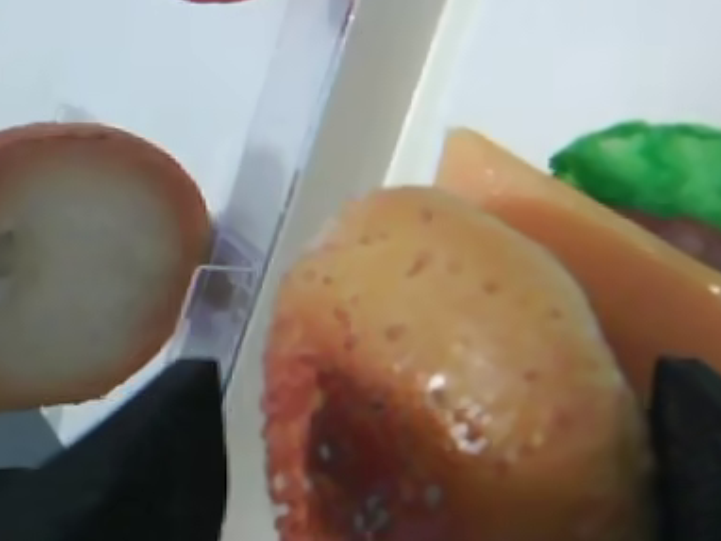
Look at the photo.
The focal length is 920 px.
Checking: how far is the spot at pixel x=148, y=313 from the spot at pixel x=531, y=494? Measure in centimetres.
About 23.5 cm
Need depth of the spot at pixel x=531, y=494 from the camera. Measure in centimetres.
About 9.8 cm
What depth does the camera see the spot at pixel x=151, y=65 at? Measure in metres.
About 0.378 m
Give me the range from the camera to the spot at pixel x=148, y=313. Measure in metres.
About 0.315 m
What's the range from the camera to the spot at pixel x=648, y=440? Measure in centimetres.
About 11.2 cm
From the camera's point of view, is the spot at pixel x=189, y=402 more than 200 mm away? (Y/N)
N
